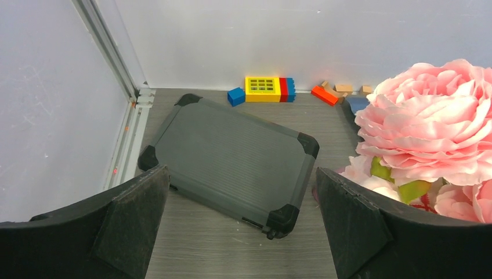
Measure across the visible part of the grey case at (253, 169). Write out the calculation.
Actual size ≈ 32.5 cm
Edges: (163, 123), (303, 194)
Size in pixels = √((303 − 163)² + (194 − 123)²) = 157 px
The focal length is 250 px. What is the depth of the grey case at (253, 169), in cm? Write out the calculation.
Distance from the camera = focal length × actual size ÷ size in pixels = 250 × 32.5 ÷ 157 = 51.8 cm
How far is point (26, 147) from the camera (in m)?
0.39
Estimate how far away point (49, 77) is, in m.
0.43
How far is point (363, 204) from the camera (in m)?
0.09
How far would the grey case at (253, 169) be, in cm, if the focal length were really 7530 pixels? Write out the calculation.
Distance from the camera = focal length × actual size ÷ size in pixels = 7530 × 32.5 ÷ 157 = 1558.8 cm
